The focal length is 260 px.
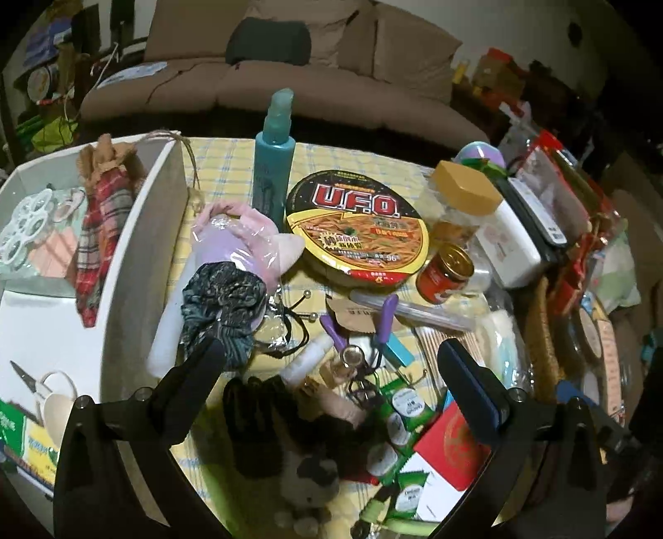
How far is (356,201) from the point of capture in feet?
0.95

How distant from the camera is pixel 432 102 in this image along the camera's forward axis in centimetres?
107.8

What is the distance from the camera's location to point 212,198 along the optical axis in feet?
0.99

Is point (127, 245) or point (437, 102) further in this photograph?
point (437, 102)

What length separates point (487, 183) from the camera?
272 mm

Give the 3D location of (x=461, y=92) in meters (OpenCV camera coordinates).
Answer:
(0.793, -1.058, 1.126)

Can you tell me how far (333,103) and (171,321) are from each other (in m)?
0.86

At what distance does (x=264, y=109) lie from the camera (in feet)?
2.37

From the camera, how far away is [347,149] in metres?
0.45

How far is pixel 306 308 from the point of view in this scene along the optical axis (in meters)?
0.25

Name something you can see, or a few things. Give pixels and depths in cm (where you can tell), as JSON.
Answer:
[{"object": "small glass bottle", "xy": [350, 361]}, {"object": "dark patterned scrunchie", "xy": [226, 304], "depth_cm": 17.1}, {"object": "plaid pouch", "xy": [101, 216]}, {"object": "cluttered yellow checked tablecloth", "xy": [232, 166], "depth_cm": 34.6}, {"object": "white bin", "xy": [136, 257], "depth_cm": 14.1}]

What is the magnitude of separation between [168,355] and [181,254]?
126mm

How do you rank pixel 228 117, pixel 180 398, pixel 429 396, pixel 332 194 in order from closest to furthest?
1. pixel 180 398
2. pixel 429 396
3. pixel 332 194
4. pixel 228 117

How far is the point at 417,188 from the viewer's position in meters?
0.44

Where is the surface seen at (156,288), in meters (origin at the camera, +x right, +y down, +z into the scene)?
(-0.150, 0.018, 0.183)

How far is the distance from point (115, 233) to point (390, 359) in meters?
0.25

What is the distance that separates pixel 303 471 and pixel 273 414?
5.4 centimetres

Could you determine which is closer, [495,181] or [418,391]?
[418,391]
